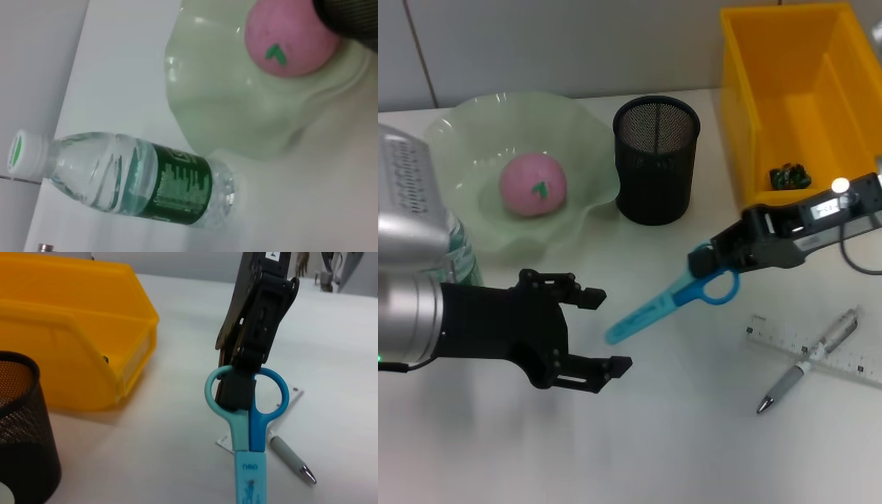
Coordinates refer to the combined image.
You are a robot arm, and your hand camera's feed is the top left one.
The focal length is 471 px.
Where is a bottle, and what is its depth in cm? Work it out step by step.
Pixel: (143, 180)
Edge pixels: (9, 156), (234, 192)
Size in the image = √((234 - 9)² + (192 - 156)²) = 228 px
True size ≈ 17.8 cm
Depth = focal length · true size / size in the image = 471 · 17.8 / 228 = 36.8 cm
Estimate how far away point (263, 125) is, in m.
0.356
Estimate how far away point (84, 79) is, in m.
0.743
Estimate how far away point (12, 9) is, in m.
0.755
